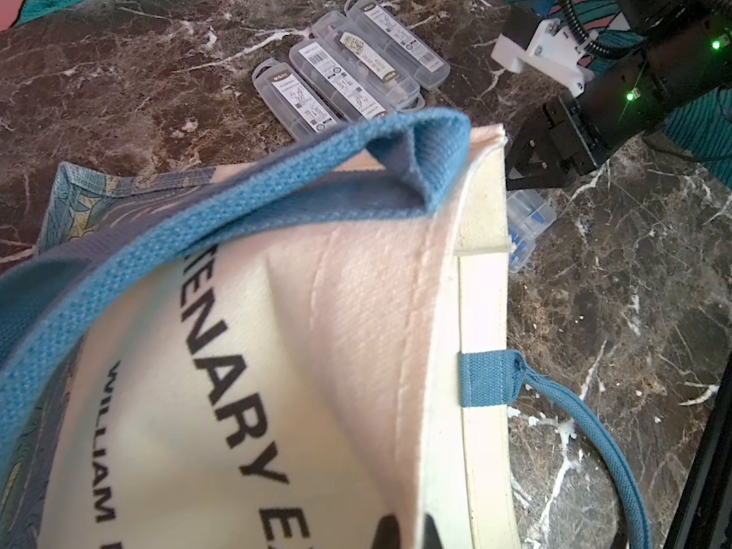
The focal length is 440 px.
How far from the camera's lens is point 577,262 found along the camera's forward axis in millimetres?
442

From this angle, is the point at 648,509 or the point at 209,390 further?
the point at 648,509

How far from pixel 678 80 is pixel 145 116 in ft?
1.43

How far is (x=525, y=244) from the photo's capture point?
17.22 inches

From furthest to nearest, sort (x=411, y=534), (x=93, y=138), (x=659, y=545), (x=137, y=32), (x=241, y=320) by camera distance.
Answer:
1. (x=137, y=32)
2. (x=93, y=138)
3. (x=659, y=545)
4. (x=241, y=320)
5. (x=411, y=534)

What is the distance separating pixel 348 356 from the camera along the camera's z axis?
99mm

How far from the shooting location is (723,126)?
1.741ft

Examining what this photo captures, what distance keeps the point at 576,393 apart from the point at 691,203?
1.033 feet

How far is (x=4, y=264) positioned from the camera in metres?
0.35

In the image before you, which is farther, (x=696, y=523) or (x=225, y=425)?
(x=696, y=523)

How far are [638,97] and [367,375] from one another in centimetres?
32.0

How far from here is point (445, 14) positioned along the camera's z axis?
57.9 centimetres

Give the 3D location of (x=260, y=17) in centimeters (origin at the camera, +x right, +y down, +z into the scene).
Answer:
(-11.4, -26.7, 51.0)

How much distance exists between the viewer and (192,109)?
0.44m

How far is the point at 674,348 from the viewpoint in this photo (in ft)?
1.37

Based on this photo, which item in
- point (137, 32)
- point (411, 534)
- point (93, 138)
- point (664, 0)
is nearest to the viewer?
point (411, 534)

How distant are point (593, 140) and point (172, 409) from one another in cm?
34.4

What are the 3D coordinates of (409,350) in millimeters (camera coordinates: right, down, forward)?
(10, 15, 92)

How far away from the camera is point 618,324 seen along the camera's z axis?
0.42m

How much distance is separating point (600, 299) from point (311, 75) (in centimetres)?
36.8

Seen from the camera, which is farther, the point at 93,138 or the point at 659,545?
the point at 93,138

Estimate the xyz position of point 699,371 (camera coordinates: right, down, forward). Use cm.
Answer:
(34.0, 9.3, 41.3)

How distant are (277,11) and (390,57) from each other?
0.14m
